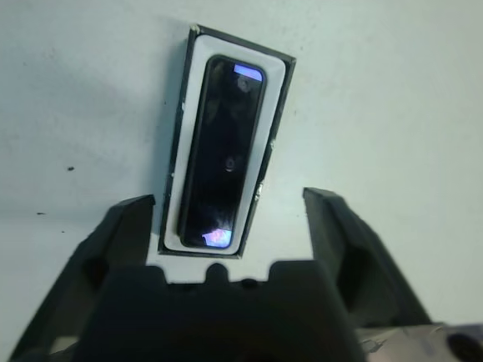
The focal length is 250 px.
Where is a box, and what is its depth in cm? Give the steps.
Position in the image: (273, 118)
Edge pixels: (209, 256), (243, 40)
Size in the image = √((243 − 209)² + (256 − 40)²) = 219 px
True size ≈ 10.7 cm
Distance = focal length × true size / size in the image = 250 × 10.7 / 219 = 12.2 cm
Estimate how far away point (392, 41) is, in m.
0.14
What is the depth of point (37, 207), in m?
0.13
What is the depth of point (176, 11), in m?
0.11
